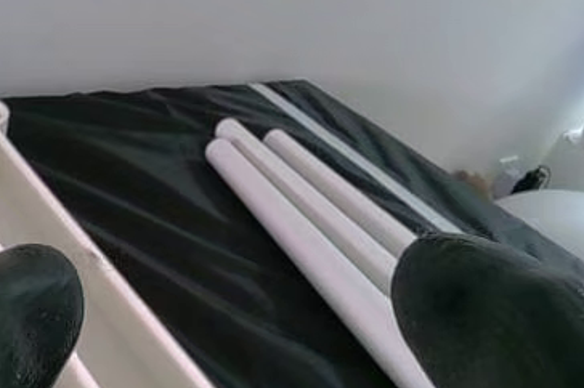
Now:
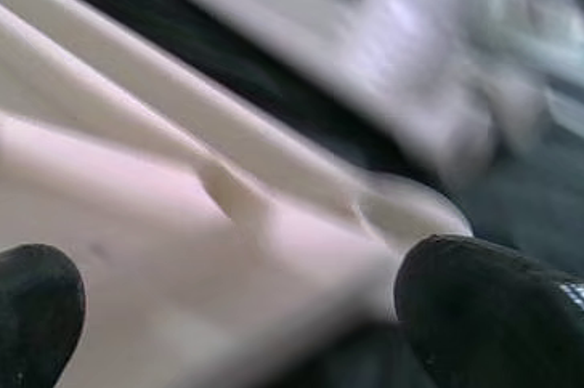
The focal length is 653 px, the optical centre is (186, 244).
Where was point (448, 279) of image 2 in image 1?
on the gripper
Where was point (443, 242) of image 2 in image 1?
on the gripper
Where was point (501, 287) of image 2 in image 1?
on the gripper
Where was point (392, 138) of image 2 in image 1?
out of view
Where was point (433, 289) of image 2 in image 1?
on the gripper
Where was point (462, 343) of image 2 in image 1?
on the gripper
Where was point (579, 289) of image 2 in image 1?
on the gripper
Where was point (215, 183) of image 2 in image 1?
out of view
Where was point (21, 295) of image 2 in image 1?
on the gripper
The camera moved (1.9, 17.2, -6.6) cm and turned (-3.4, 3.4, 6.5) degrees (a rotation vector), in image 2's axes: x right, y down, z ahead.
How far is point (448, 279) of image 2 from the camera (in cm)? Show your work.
Same point in image 1: it moves with the camera, so can't triangulate
Depth by eye ~ 8.8 cm
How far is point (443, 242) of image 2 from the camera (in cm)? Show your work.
Same point in image 1: it moves with the camera, so can't triangulate
Depth by eye ~ 9.3 cm
